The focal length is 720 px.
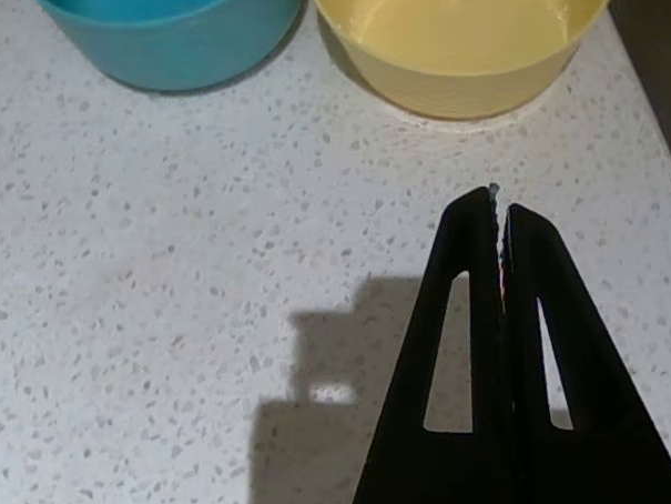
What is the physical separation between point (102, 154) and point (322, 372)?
0.430 ft

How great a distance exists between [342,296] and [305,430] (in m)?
0.050

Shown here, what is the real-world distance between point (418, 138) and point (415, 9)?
0.229 feet

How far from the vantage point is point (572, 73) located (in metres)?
0.296

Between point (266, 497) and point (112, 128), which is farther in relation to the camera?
point (112, 128)

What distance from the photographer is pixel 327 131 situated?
0.987ft

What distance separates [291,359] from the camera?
0.265m

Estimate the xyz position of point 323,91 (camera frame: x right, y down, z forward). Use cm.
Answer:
(-0.4, -6.8, 30.9)

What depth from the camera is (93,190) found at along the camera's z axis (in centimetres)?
30.2

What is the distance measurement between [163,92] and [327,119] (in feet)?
0.237

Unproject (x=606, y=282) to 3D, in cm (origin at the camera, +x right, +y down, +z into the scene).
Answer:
(10.1, 1.1, 25.8)

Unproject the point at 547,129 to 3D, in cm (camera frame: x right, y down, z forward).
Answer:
(8.7, -5.0, 28.7)

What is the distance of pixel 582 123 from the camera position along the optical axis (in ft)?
0.939

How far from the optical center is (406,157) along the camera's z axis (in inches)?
11.45

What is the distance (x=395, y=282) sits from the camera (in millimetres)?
271

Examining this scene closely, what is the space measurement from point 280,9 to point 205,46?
0.035 m

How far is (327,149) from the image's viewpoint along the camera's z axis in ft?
0.975

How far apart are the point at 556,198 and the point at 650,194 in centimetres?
3.7

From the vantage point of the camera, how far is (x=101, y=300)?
0.283m
